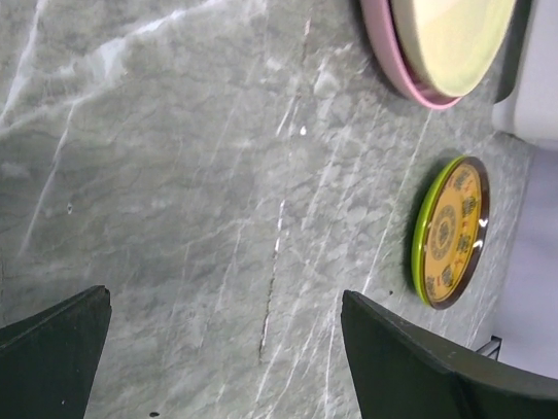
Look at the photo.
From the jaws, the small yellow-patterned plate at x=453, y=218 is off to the right as seen in the photo.
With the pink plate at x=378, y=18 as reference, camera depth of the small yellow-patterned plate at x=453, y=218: farther.
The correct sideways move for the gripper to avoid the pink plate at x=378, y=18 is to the left.
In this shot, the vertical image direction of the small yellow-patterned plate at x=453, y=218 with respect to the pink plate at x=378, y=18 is down.
